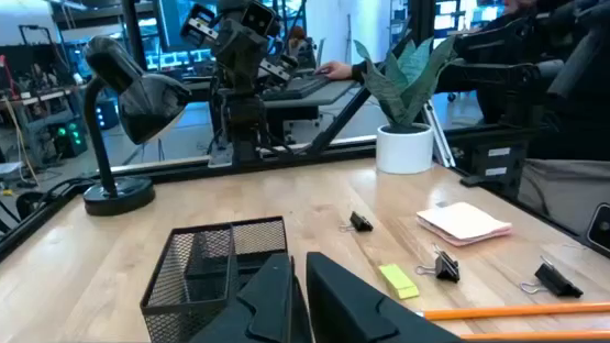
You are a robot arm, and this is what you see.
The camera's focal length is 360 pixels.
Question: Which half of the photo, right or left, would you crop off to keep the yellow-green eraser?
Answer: left

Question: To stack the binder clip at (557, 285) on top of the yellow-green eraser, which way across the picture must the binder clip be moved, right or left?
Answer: left

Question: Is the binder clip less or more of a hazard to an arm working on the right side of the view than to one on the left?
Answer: more

